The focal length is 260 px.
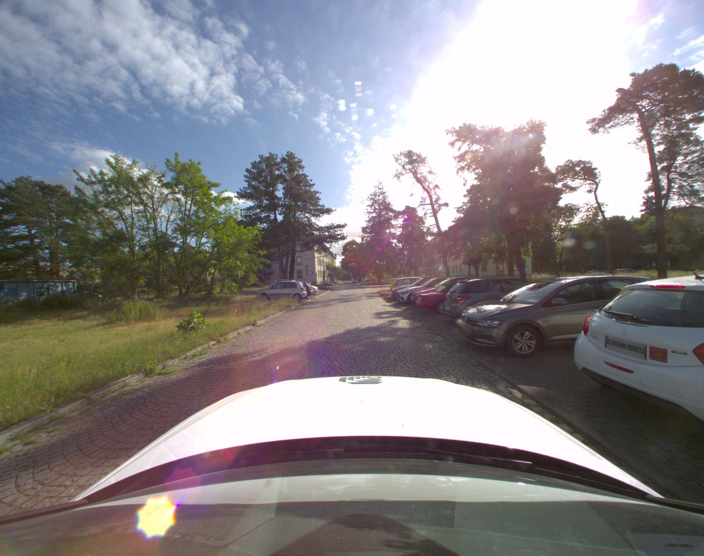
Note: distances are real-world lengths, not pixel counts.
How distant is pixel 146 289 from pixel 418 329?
2117 cm

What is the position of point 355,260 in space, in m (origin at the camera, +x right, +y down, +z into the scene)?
(-0.44, -4.57, 75.39)

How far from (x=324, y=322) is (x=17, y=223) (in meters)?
55.5

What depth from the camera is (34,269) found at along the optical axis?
41683 millimetres

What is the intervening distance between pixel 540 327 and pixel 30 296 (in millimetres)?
22396

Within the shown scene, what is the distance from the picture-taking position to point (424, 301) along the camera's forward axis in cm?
1074

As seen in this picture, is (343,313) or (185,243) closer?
(343,313)

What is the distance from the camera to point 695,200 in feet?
129

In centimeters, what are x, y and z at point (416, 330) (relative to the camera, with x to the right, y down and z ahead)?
(174, 155, 766)

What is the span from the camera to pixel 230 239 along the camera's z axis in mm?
18077

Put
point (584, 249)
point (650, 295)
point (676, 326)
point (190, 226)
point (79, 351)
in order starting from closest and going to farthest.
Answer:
1. point (676, 326)
2. point (650, 295)
3. point (79, 351)
4. point (190, 226)
5. point (584, 249)

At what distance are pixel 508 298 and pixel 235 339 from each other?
703 centimetres

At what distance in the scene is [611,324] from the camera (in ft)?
9.86

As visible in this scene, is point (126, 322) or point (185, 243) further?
point (185, 243)

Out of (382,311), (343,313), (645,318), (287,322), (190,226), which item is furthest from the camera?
(190,226)

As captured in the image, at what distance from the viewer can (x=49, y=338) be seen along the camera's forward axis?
780 cm

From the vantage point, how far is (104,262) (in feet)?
56.6

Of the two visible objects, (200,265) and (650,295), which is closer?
(650,295)

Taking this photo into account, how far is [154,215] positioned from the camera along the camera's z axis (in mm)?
17474

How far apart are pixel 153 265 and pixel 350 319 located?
56.8 ft

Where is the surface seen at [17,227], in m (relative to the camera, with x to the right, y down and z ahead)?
(-51.30, -7.27, 39.79)

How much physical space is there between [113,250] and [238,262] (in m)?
7.63

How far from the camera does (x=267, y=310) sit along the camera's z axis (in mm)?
12039
